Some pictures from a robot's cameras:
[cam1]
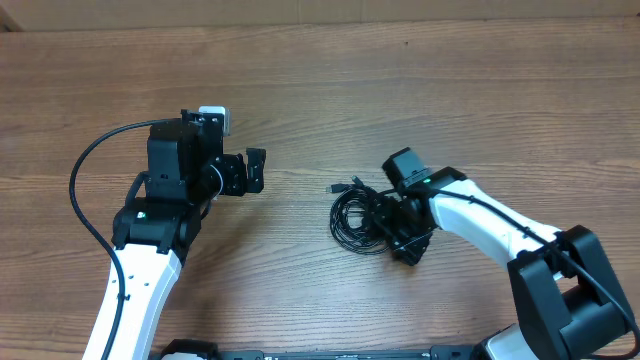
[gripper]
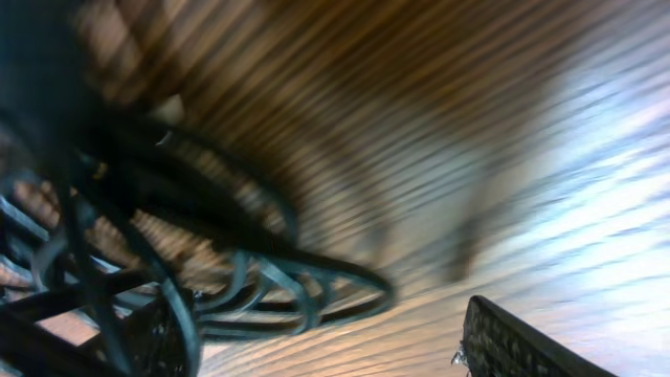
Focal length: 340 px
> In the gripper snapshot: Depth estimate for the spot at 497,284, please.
~0.104 m
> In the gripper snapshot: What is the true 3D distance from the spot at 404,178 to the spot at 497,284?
~0.050 m
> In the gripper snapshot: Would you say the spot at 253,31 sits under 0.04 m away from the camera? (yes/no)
no
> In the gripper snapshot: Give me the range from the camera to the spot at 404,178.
~0.083 m
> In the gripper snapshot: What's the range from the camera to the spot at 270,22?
~0.064 m
